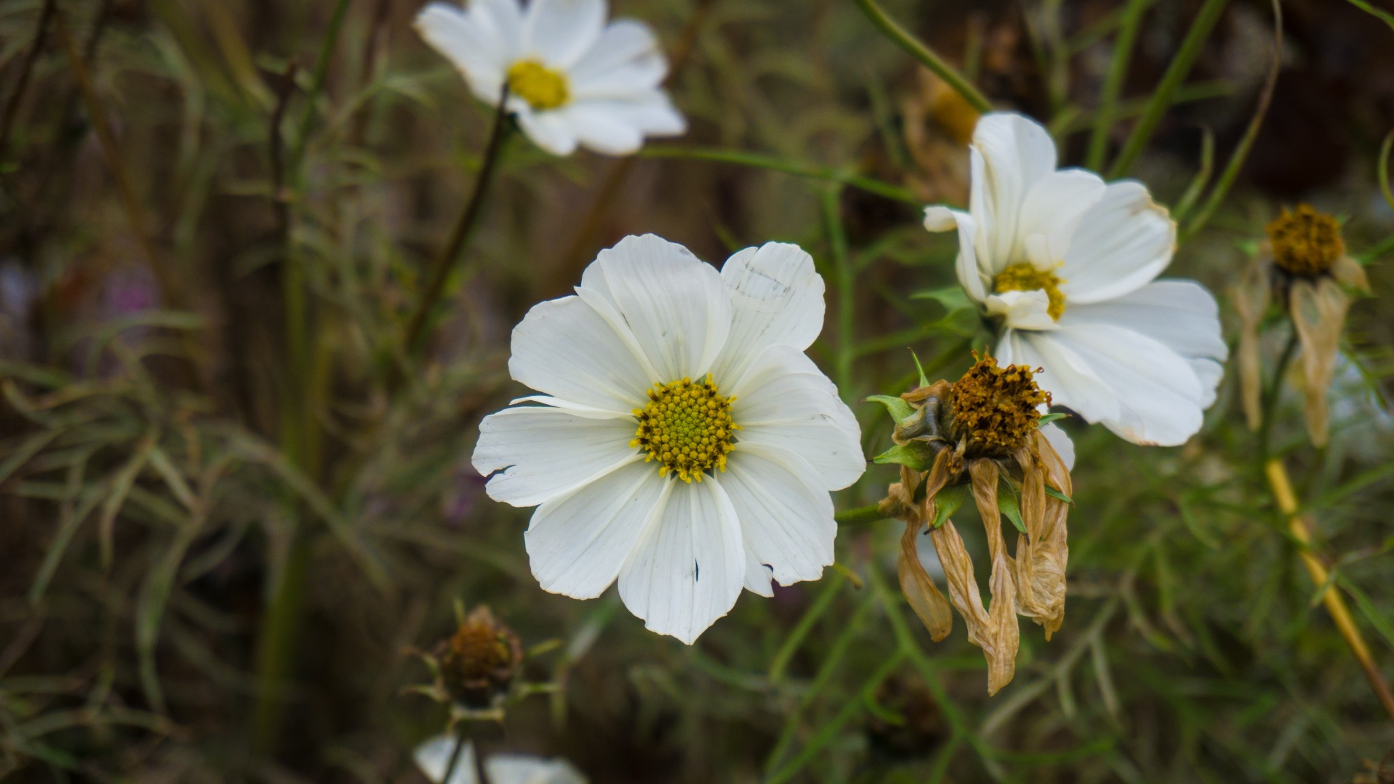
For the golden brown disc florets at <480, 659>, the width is 15 millimetres.
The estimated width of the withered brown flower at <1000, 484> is 32 millimetres.
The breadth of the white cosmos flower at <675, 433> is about 68 millimetres.
